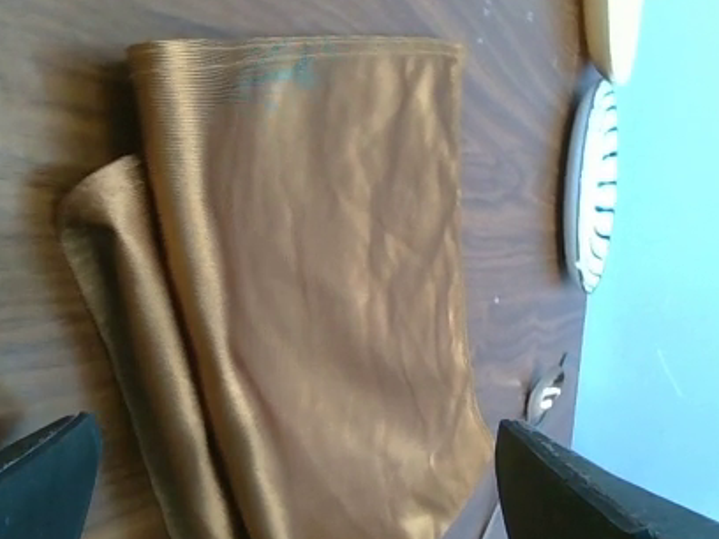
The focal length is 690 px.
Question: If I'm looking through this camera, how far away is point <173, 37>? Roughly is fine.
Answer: about 0.18 meters

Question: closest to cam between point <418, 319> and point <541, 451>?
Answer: point <541, 451>

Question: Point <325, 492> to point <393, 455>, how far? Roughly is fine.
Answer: about 0.07 meters

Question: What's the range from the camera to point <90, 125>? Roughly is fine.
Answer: about 0.16 meters

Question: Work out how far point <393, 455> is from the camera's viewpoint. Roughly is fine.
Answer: about 0.31 meters

